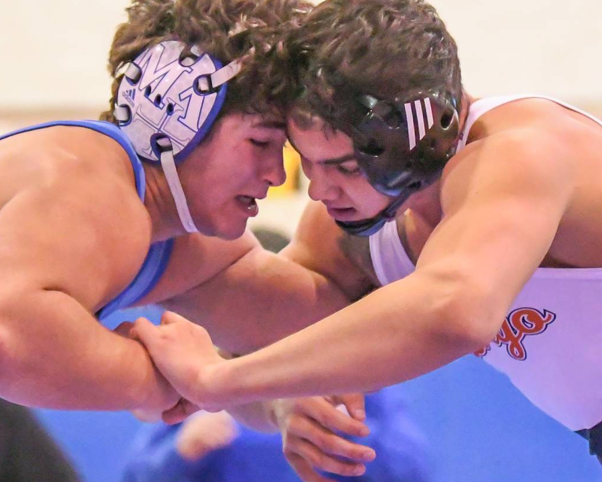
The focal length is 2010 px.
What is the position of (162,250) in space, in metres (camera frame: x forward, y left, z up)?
(4.77, 0.33, -0.02)

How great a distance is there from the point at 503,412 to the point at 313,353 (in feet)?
13.5

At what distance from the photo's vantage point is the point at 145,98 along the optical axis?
4.27 metres

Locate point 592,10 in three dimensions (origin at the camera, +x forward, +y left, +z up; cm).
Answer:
(1127, -163, 129)

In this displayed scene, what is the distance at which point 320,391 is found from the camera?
3.28 meters

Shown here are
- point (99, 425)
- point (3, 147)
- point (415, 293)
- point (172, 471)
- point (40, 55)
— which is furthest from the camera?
point (40, 55)

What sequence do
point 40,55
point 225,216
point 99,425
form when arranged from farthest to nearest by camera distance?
1. point 40,55
2. point 99,425
3. point 225,216

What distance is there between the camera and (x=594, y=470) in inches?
274

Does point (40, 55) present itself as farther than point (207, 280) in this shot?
Yes

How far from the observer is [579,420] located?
420 centimetres

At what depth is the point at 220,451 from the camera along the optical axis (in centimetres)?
546

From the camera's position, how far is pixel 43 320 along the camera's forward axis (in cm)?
344

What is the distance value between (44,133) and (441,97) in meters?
0.77

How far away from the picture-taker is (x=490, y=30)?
11243 mm

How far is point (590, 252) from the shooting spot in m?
3.62

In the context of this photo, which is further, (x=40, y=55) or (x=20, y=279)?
(x=40, y=55)

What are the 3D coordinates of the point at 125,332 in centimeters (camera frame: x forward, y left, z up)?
(425, 37, -19)

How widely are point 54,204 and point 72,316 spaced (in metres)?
0.20

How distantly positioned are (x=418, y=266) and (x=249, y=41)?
3.90 feet

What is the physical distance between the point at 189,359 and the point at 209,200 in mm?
628

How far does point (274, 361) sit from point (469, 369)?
14.8ft

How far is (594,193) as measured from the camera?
138 inches

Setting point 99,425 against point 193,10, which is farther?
point 99,425
